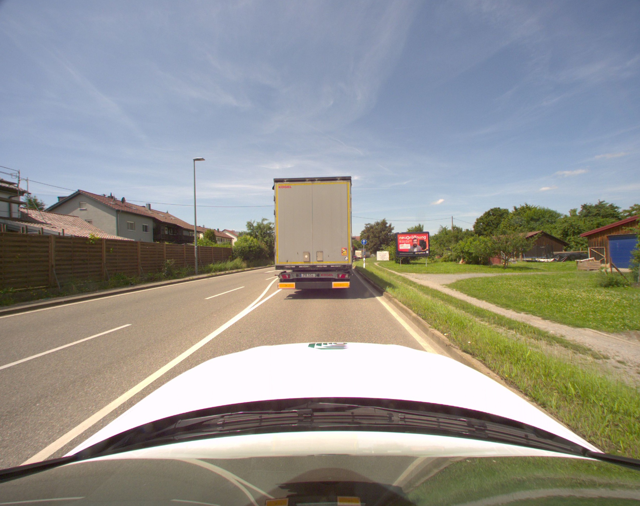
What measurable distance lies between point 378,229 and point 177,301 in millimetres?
46789

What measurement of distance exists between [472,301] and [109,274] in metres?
15.2

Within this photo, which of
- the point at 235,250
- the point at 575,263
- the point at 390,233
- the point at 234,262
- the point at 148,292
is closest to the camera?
the point at 148,292

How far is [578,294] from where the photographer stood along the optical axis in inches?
354

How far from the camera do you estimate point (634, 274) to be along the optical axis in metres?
12.6

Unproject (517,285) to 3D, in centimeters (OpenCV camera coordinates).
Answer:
(962, 165, 1194)

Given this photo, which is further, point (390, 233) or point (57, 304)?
point (390, 233)

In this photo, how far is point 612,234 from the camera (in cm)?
2394

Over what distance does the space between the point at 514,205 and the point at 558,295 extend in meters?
57.2

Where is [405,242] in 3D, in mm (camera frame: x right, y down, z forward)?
(9450, -1058, 27822)

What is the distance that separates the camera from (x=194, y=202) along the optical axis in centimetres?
1670

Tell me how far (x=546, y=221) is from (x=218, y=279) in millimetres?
60035

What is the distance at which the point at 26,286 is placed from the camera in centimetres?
776

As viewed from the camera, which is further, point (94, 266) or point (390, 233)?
point (390, 233)

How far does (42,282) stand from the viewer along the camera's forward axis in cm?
817

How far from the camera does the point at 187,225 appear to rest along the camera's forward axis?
47254 millimetres

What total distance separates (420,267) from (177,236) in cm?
3971

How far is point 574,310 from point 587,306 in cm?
69

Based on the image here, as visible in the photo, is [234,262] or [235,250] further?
[235,250]

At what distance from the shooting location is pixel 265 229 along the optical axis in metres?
32.4

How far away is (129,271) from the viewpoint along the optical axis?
457 inches

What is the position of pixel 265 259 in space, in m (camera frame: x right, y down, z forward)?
(-7.58, 0.95, 30.87)

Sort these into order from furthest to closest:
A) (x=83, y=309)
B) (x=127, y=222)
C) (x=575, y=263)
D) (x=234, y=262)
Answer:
(x=127, y=222) → (x=575, y=263) → (x=234, y=262) → (x=83, y=309)
